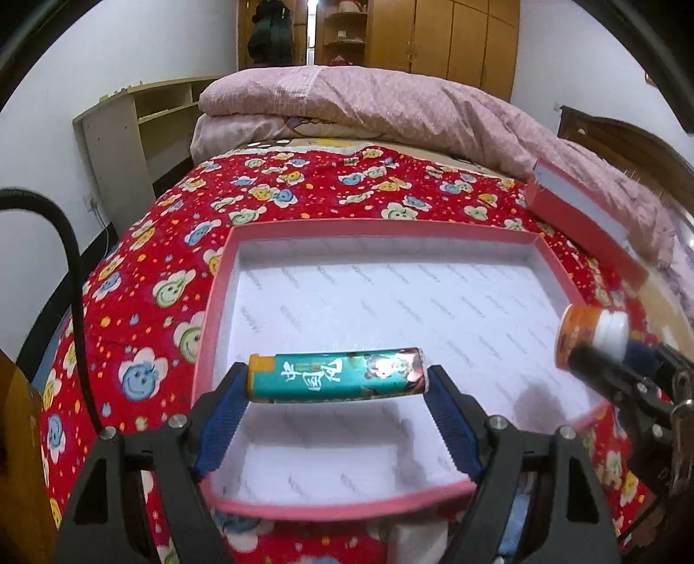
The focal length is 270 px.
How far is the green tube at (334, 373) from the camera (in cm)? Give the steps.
Actual size ≈ 2.1 cm
Edges: (334, 352), (336, 401)
Size in the image = sqrt((336 - 334)^2 + (401 - 352)^2) = 49 px
Depth = focal length * actual size / size in the image = 270 * 2.1 / 49 = 11.6 cm
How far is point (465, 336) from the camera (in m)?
0.167
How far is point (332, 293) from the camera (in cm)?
18.3
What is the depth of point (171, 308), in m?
0.165
